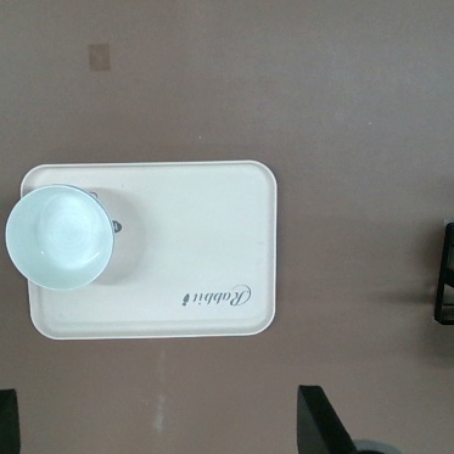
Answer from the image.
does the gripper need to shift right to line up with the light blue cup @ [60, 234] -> no
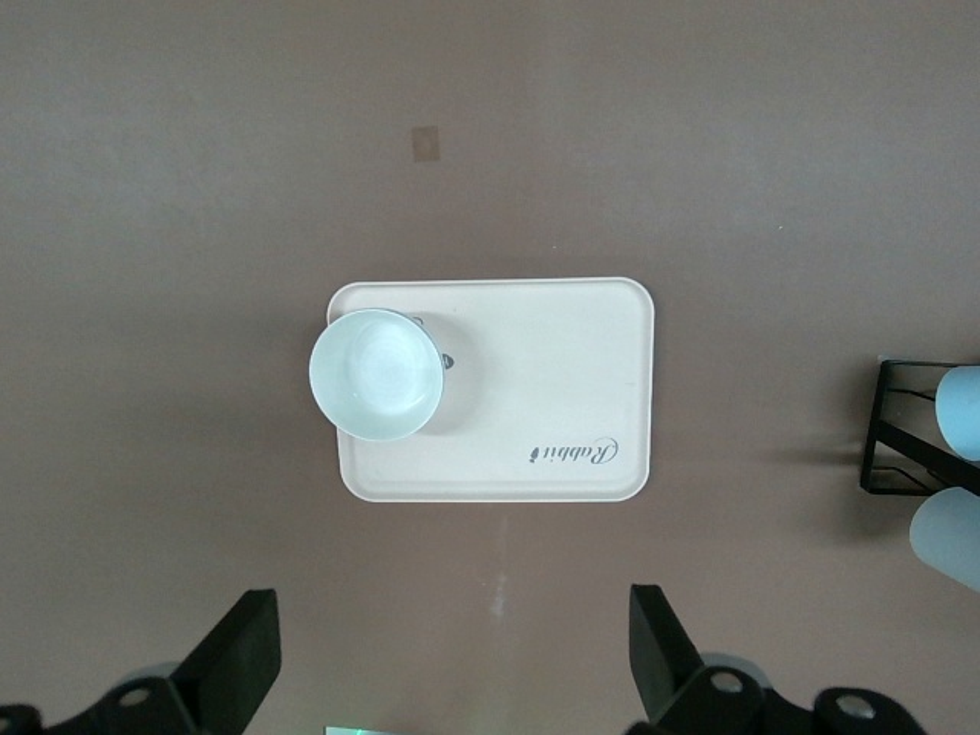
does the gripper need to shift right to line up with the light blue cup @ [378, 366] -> no
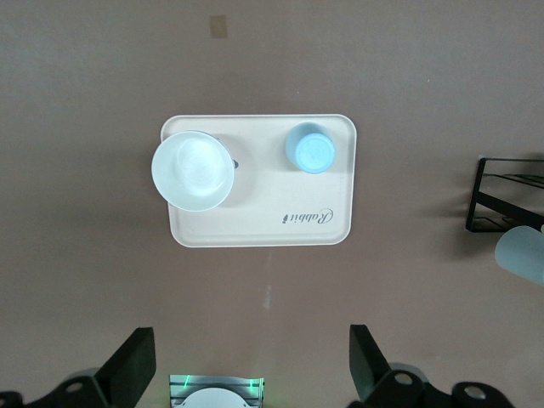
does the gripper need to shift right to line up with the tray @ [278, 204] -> yes
